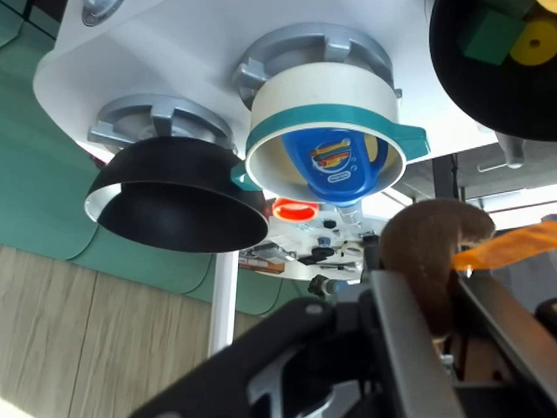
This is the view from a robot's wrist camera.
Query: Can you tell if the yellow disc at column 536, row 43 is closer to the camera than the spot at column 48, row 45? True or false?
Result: true
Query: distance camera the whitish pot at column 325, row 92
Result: 12.3 inches
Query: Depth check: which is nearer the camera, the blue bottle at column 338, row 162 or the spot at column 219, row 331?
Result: the blue bottle at column 338, row 162
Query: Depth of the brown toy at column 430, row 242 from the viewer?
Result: 5.3 inches
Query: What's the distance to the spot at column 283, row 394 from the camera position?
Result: 4.2 inches
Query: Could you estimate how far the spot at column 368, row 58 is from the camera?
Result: 13.7 inches
